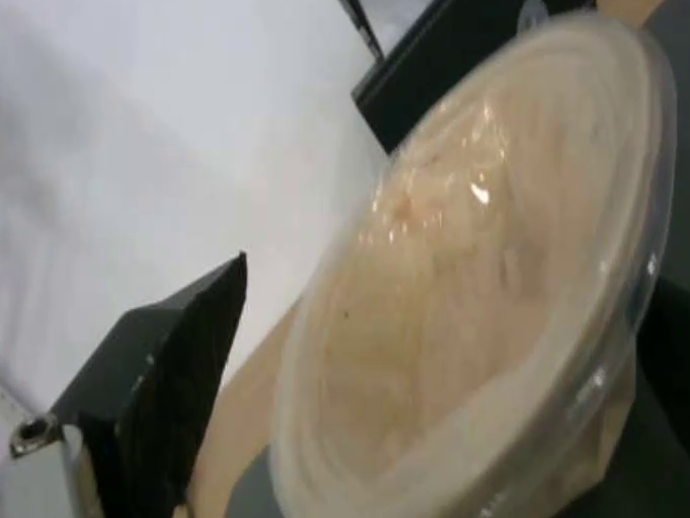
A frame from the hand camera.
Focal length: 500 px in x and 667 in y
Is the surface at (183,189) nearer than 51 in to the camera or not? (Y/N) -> Y
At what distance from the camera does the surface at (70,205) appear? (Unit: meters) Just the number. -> 0.611
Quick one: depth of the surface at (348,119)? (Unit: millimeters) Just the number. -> 581
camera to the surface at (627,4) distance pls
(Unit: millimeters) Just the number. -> 356
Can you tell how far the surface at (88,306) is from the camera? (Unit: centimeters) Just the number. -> 64.0
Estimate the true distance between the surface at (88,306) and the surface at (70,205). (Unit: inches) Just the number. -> 3.8
